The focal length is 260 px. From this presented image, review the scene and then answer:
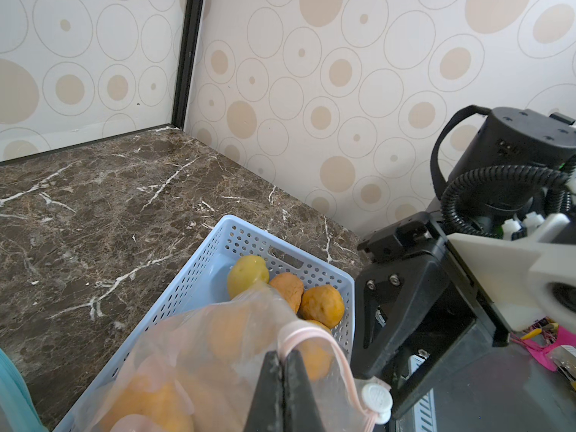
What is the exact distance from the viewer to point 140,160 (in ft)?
1.975

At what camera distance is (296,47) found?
2.204ft

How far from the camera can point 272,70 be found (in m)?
0.714

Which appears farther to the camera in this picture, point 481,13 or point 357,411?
point 481,13

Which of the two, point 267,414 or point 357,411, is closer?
point 267,414

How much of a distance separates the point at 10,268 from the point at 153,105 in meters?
0.561

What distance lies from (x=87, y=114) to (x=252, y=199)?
422mm

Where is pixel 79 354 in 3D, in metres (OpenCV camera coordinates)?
(-0.244, 0.152, 0.292)

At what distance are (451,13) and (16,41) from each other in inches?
32.49

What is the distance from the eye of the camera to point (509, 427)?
454mm

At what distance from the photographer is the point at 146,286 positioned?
0.384 meters

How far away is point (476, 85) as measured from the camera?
583 millimetres

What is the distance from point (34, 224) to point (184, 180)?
0.929ft

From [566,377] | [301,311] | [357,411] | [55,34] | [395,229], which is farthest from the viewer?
[566,377]

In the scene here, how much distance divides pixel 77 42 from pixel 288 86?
1.555 feet

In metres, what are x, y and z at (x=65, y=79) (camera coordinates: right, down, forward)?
(-0.457, -0.262, 0.514)

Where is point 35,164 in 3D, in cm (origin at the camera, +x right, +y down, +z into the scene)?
(-47.7, -9.1, 47.0)

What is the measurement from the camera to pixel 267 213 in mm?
643

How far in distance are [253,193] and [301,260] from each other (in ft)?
0.964

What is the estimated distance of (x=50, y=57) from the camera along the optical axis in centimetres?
47.4

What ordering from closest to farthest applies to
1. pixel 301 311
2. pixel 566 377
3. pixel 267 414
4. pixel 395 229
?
pixel 267 414, pixel 395 229, pixel 301 311, pixel 566 377

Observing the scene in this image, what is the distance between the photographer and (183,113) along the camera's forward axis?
84.1 cm

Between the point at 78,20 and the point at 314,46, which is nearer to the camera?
the point at 78,20
